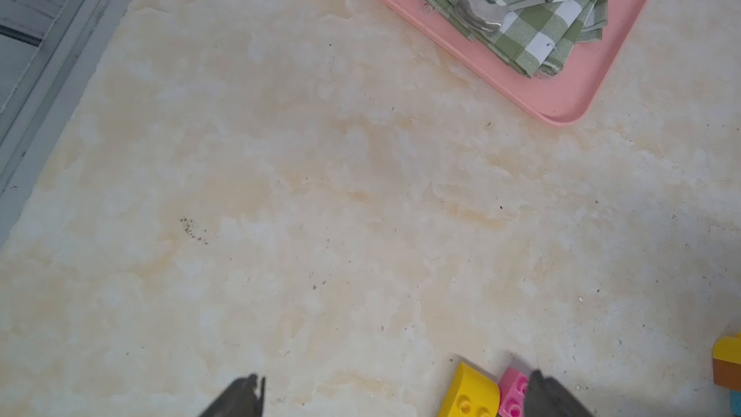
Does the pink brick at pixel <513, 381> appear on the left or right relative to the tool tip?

right

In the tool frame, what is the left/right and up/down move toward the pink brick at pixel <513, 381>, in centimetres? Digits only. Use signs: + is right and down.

(9.4, 15.0)

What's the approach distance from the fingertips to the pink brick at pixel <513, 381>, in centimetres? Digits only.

11.2

